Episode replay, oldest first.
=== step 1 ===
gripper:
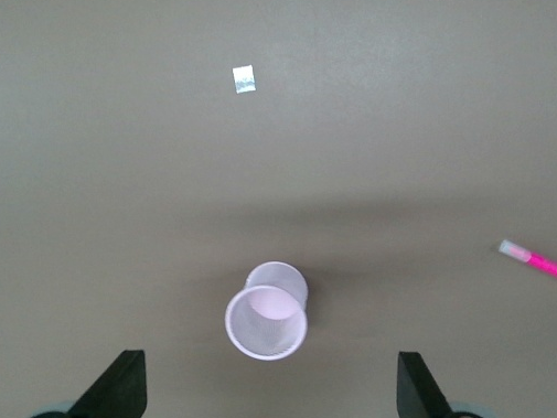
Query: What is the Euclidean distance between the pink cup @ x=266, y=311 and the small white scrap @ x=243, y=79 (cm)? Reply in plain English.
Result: In the real scene, the pink cup @ x=266, y=311 and the small white scrap @ x=243, y=79 are separated by 30.1 cm, point to point.
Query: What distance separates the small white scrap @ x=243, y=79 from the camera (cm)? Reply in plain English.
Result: Seen from the camera, the small white scrap @ x=243, y=79 lies at a depth of 52.4 cm.
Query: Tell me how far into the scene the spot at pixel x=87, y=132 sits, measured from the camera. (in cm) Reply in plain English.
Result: In this image, the depth of the spot at pixel x=87, y=132 is roughly 56.2 cm.
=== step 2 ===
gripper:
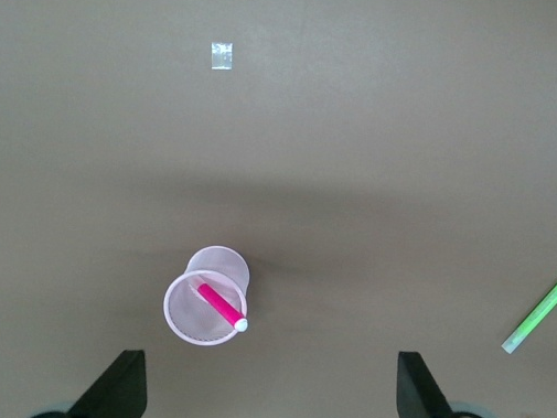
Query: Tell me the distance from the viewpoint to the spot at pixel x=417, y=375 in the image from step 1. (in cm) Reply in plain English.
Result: The depth at the spot at pixel x=417, y=375 in the image from step 1 is 12.9 cm.
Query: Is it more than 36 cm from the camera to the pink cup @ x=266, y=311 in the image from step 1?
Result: yes
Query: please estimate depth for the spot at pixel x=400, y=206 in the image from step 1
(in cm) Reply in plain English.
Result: The distance between the lens and the spot at pixel x=400, y=206 in the image from step 1 is 53.2 cm.
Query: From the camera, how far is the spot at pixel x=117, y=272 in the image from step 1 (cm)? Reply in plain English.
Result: The distance from the camera to the spot at pixel x=117, y=272 in the image from step 1 is 59.8 cm.
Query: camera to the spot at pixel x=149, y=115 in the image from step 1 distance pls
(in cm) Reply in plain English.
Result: The range from the camera to the spot at pixel x=149, y=115 in the image from step 1 is 54.7 cm.
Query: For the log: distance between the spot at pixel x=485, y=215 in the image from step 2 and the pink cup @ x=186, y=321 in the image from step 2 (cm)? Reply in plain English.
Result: Measured in 3D, the distance from the spot at pixel x=485, y=215 in the image from step 2 to the pink cup @ x=186, y=321 in the image from step 2 is 39.9 cm.
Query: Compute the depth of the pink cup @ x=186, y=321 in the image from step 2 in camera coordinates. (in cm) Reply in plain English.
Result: The estimated depth of the pink cup @ x=186, y=321 in the image from step 2 from the camera is 50.7 cm.
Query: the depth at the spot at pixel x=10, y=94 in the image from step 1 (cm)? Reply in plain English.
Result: The camera's distance to the spot at pixel x=10, y=94 in the image from step 1 comes out to 56.4 cm.
